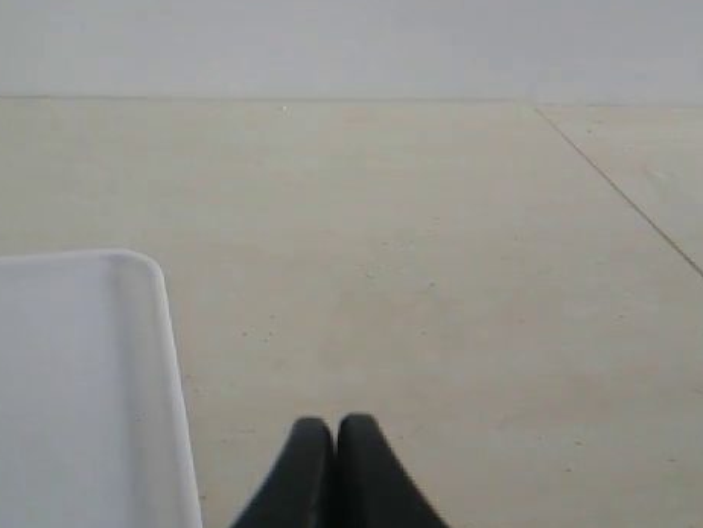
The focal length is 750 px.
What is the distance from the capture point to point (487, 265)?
49.6cm

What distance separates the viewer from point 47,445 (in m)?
0.334

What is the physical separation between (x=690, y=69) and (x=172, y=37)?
502 mm

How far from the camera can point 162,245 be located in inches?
18.63

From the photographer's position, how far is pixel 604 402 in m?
0.400

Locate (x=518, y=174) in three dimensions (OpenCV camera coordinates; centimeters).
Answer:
(13.4, -7.2, 60.9)

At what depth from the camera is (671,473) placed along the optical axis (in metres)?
0.365

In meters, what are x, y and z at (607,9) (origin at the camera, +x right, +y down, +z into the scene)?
(0.234, -0.232, 0.697)

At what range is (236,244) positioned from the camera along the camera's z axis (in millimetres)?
484

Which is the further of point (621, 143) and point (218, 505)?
point (621, 143)

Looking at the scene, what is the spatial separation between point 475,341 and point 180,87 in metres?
0.374

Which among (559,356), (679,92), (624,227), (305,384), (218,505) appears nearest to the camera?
(218,505)

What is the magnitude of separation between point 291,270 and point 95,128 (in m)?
0.240

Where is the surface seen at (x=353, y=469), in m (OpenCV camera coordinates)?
(0.000, 0.027, 0.097)

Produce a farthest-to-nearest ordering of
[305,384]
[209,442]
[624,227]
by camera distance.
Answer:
[624,227]
[305,384]
[209,442]

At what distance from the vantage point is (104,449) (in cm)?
33.5

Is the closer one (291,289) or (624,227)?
(291,289)

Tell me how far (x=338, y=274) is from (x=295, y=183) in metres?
0.118

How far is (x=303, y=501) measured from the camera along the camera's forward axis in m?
0.088

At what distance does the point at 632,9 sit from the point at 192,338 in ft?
1.747

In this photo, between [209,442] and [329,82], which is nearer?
[209,442]

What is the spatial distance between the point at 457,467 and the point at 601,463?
72 mm

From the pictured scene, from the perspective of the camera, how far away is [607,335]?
1.468 feet
